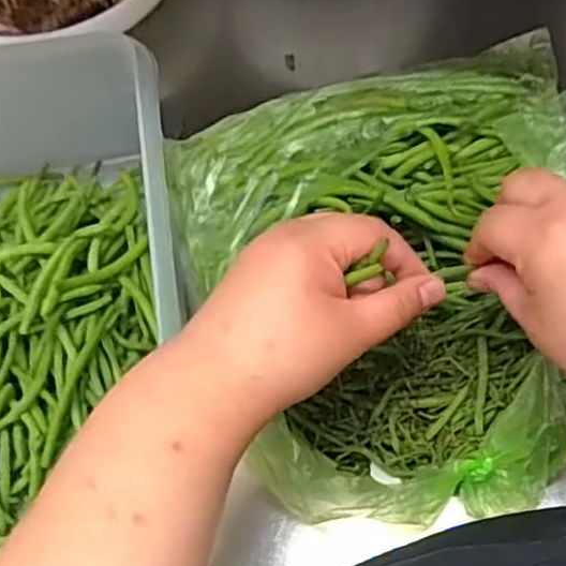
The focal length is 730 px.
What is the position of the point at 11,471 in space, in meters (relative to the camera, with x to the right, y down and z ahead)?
(-0.165, 0.119, 0.459)

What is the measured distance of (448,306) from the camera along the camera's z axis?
44.9 cm

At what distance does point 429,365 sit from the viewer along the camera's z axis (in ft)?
1.42

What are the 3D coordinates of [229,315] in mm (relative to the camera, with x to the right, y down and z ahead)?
(-22, 17, 328)

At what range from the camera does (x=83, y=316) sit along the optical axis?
487 mm

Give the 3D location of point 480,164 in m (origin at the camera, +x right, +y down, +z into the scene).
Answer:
(0.116, -0.065, 0.434)

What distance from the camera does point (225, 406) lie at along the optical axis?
0.32 m

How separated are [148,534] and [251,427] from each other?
63mm

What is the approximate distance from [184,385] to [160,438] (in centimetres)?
2.5

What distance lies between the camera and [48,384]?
1.530 feet

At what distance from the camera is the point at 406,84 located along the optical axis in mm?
461

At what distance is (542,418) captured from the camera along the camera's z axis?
0.39m

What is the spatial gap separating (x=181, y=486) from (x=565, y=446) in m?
0.23

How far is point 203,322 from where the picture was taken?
33.1cm

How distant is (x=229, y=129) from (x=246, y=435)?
23.4 centimetres

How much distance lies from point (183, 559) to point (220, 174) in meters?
0.25

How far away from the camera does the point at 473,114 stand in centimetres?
43.8
